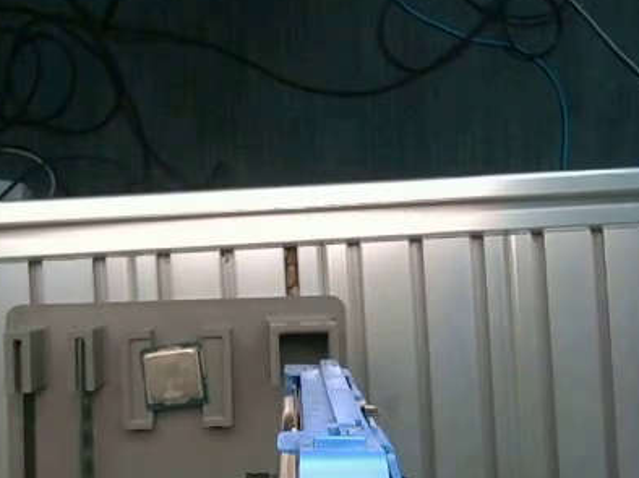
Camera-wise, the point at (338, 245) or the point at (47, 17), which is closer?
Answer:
point at (338, 245)
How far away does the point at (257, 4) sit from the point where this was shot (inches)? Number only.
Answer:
49.4
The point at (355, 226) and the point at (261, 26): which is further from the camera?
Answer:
point at (261, 26)
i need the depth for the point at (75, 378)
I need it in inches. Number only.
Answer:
14.2
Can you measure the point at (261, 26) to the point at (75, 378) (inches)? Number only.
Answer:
40.2
